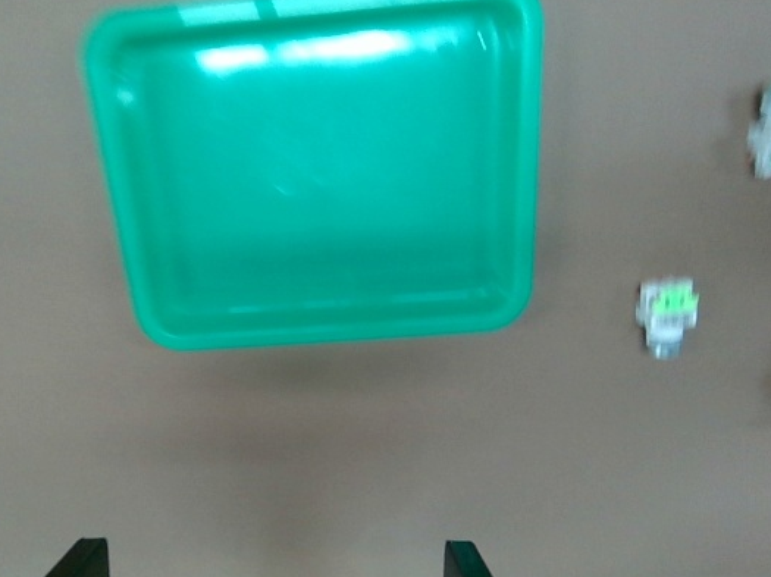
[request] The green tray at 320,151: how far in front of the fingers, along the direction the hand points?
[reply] 313 millimetres.
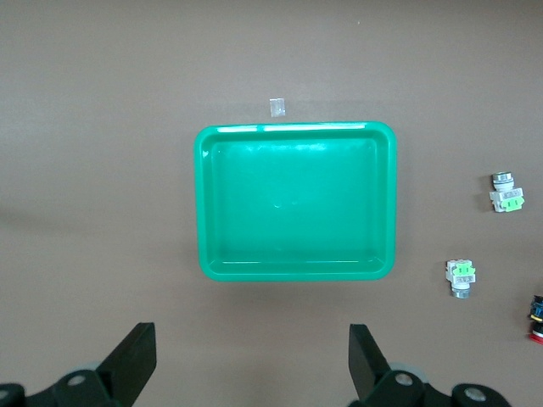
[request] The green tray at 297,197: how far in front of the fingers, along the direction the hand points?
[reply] 416 millimetres.
